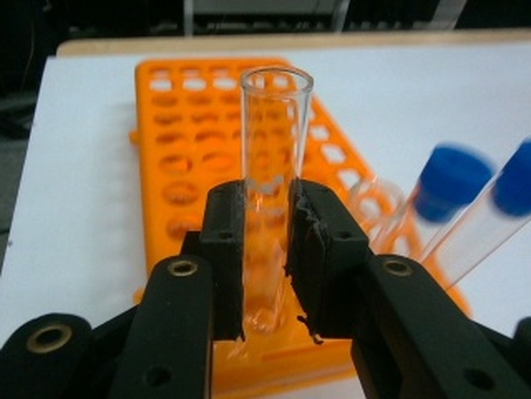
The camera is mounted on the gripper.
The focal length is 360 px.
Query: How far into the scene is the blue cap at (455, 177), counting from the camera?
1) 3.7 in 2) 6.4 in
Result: 1
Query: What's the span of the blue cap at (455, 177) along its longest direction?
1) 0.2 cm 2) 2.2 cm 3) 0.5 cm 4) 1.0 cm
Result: 2
